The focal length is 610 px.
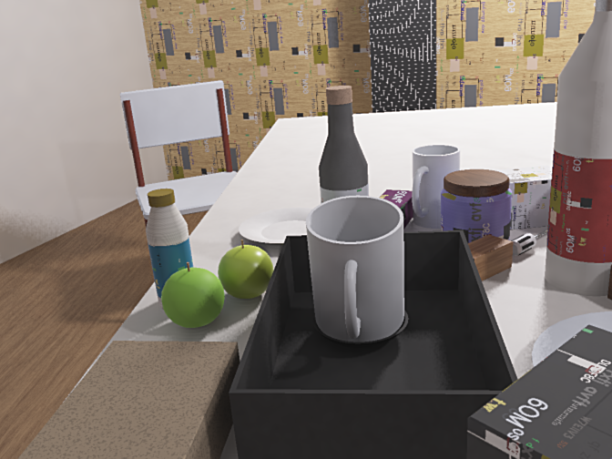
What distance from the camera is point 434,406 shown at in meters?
0.414

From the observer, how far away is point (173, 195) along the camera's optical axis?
2.245ft

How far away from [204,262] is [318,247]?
333 millimetres

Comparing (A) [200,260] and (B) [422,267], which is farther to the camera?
(A) [200,260]

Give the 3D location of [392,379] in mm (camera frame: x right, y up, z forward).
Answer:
(79, -136, 550)

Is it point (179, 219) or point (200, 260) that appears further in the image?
point (200, 260)

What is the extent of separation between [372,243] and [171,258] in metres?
0.267

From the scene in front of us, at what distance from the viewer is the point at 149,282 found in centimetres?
273.4

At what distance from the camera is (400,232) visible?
54.7 cm

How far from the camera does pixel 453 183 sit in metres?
0.772

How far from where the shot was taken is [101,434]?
1.396 ft

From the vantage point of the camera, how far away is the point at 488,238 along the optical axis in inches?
29.85

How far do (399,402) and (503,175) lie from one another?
1.504 feet

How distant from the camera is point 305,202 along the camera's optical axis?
105.5 centimetres

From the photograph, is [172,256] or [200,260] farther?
[200,260]

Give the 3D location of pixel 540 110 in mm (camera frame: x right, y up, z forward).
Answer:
(628, 318, 1636)

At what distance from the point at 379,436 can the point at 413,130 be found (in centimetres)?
118.6
